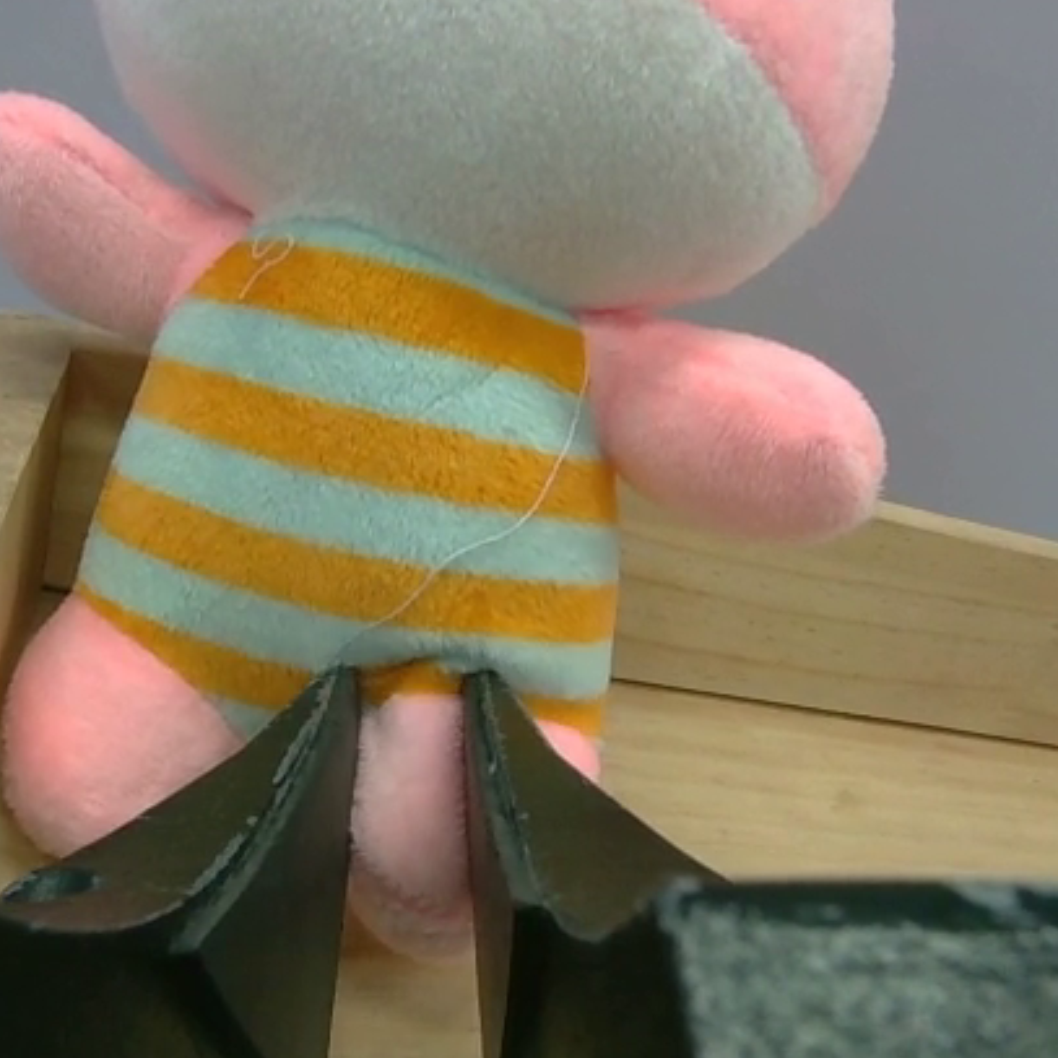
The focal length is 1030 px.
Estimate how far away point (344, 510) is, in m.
0.132
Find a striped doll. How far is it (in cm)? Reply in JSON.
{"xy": [378, 482], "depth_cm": 13.1}
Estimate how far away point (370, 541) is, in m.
0.132
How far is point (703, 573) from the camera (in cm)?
21.9
